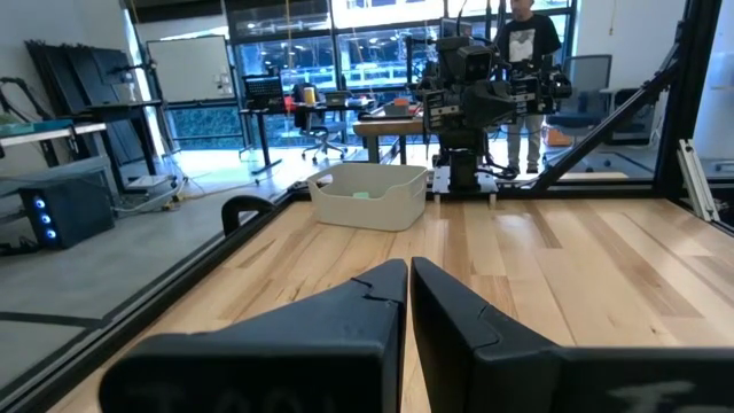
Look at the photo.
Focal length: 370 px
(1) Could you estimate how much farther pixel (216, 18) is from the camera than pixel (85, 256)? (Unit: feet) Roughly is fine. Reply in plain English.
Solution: Pixel (216, 18) is 6 feet farther back.
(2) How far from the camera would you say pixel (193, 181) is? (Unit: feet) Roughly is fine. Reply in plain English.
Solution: Looks like 14 feet.
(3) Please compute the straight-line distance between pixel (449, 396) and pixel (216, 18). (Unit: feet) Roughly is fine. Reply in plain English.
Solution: Looks like 18 feet.
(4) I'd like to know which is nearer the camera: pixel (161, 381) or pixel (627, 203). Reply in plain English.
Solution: The closer one is pixel (161, 381).
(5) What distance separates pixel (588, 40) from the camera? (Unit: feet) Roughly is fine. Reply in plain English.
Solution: Maybe 12 feet.
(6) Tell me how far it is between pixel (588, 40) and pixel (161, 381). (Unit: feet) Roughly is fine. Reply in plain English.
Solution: Close to 14 feet.
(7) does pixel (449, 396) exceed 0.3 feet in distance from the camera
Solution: nope
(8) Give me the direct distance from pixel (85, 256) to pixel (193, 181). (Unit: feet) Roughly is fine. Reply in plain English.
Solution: That's roughly 6 feet.
